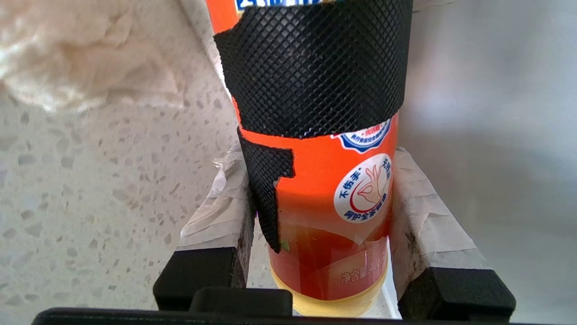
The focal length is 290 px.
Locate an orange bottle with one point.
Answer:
(324, 190)

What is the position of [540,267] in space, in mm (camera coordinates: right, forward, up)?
(116, 135, -47)

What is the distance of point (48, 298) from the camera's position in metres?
0.088

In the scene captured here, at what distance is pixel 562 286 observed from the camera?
5.37 inches

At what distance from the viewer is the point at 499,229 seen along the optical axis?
133 millimetres

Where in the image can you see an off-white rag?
(81, 58)

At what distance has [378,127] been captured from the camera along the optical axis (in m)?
0.081

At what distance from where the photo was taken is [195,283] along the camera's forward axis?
73 millimetres

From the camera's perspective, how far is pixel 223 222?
9.2 cm

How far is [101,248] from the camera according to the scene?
0.096m

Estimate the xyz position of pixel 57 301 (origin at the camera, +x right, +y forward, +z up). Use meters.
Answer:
(-0.072, 0.090, -0.042)

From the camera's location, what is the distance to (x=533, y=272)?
13.8 centimetres
